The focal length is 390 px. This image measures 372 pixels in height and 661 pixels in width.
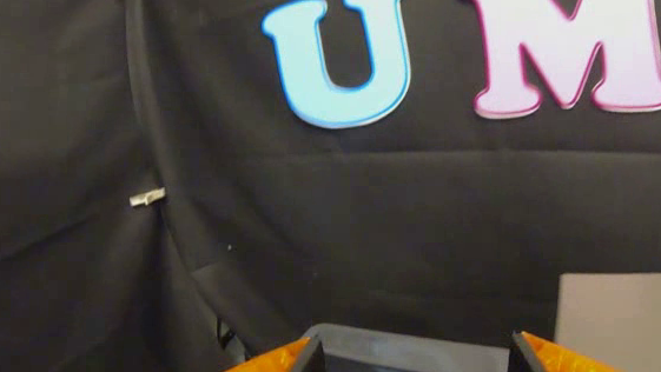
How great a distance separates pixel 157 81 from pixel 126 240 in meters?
0.521

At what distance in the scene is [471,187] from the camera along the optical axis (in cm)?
68.0

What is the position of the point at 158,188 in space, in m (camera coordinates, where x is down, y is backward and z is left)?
(0.008, -1.078, 0.520)

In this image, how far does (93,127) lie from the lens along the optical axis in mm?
911

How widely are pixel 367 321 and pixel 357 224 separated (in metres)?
0.317

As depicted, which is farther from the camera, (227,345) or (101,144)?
(227,345)

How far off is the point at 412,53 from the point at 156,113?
76.6 cm

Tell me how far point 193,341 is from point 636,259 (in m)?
1.305

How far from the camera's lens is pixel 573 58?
1.674 ft

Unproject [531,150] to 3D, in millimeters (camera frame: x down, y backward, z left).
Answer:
(-74, -603, -346)

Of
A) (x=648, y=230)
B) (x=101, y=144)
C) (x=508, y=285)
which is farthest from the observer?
(x=101, y=144)

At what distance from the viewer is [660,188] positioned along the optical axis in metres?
0.490

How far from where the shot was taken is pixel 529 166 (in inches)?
24.09

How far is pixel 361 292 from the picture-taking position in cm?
90.3

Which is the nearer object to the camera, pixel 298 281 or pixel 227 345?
pixel 298 281

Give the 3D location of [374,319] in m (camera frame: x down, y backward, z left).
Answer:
(0.386, -0.916, -0.098)

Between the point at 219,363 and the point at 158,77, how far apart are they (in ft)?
3.613

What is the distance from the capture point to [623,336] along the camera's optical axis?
0.662ft

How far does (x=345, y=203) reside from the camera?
0.833 m

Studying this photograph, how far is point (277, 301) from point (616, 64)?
106.9cm

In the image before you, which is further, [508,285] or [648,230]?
[508,285]

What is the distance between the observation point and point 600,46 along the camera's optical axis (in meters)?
0.475

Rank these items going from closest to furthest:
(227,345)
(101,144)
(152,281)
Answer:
1. (101,144)
2. (152,281)
3. (227,345)
